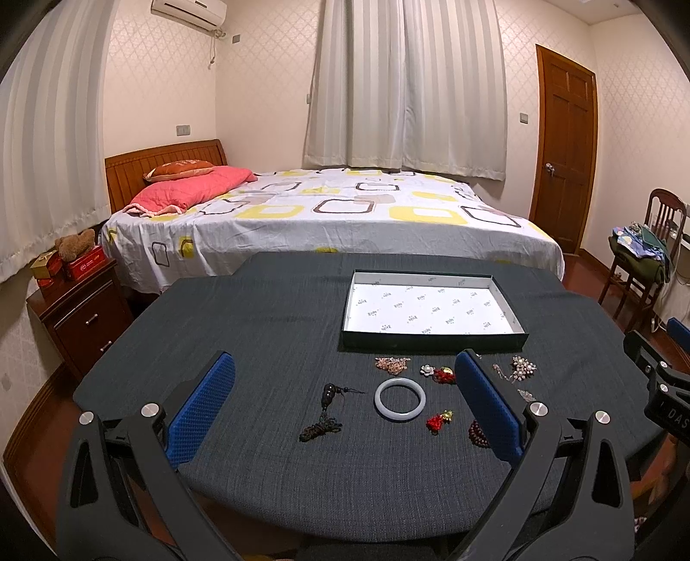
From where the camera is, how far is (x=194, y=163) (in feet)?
4.351

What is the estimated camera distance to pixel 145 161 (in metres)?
1.213

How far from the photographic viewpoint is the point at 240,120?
1.945 m

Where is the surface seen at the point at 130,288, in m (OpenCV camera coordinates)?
(-1.119, 0.050, 1.047)

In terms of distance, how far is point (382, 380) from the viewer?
0.360 m

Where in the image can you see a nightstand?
(78, 311)

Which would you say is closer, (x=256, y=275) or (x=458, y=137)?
(x=256, y=275)

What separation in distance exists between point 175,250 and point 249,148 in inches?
62.58

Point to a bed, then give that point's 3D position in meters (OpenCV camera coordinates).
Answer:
(328,225), at (-0.053, -0.167, 0.814)

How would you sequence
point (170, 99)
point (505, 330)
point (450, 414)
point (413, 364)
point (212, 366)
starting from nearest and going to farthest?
1. point (212, 366)
2. point (450, 414)
3. point (413, 364)
4. point (505, 330)
5. point (170, 99)

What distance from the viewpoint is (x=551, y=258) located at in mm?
723

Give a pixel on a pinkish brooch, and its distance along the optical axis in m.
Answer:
(391, 364), 0.384 m

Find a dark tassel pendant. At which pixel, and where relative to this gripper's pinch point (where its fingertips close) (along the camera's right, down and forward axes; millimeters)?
(327, 410), offset (-24, 137, 186)

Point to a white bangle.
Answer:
(400, 398)

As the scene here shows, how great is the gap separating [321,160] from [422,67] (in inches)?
44.86

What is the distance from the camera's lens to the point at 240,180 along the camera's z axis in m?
1.587

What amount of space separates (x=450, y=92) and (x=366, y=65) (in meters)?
0.684

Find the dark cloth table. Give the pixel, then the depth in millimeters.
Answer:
(259, 345), 422 millimeters

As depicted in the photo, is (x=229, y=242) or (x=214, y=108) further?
(x=214, y=108)

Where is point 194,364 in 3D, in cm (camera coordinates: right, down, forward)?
(-25.0, 14.2, 37.3)

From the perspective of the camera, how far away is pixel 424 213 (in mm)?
862

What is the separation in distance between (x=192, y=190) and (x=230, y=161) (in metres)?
1.183

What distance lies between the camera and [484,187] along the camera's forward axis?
77.11 inches
